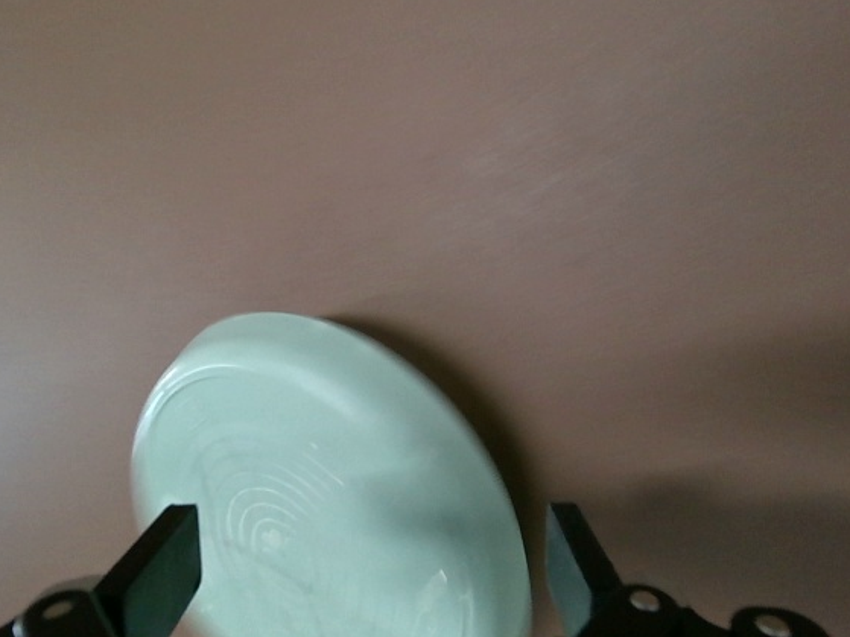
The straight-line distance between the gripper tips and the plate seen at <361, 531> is 5.8cm.
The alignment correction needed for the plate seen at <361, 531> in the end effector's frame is 0.8cm left and 3.0cm down.
